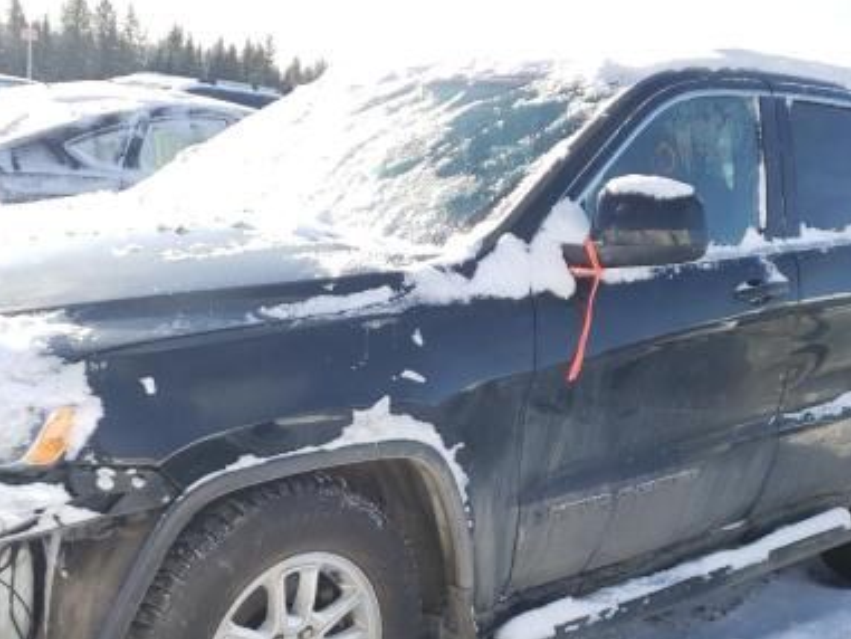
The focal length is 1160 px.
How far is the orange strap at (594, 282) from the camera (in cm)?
296.1
